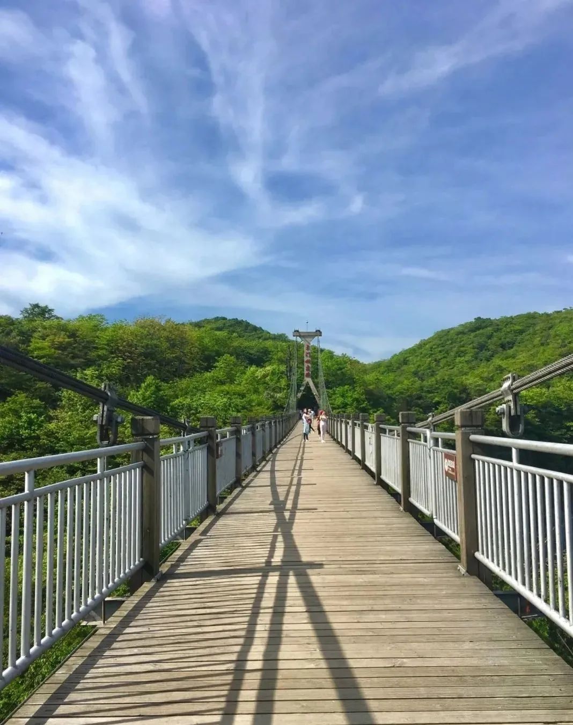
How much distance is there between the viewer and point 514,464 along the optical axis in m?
2.82

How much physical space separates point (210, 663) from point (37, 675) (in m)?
5.93

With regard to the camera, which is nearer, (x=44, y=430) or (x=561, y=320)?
(x=44, y=430)

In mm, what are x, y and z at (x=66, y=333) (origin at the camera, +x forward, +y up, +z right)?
(57250, 3140, -23871)

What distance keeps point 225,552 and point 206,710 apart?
8.00 feet

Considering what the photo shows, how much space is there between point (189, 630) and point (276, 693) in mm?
807

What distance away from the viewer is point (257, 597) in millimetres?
3287

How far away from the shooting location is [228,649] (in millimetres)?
2551

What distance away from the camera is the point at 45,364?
9.38ft

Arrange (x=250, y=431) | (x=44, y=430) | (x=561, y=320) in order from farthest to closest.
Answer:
(x=561, y=320) → (x=44, y=430) → (x=250, y=431)

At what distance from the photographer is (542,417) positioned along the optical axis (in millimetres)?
28875

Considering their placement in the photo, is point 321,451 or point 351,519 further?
point 321,451

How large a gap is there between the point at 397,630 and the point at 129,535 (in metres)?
1.70

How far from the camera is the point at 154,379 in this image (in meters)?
49.1

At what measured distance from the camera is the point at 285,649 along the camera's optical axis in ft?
8.32

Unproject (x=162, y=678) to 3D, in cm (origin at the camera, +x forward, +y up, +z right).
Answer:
(229, -137, -54)

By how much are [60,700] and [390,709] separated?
51.7 inches

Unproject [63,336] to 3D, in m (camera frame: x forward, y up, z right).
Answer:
(54.84, 2.73, -23.20)

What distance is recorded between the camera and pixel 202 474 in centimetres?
558

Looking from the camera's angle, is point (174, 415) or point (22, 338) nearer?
point (174, 415)

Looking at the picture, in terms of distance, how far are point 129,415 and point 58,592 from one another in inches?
1016

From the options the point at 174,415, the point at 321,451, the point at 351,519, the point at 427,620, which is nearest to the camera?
the point at 427,620

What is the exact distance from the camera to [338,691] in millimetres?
2150
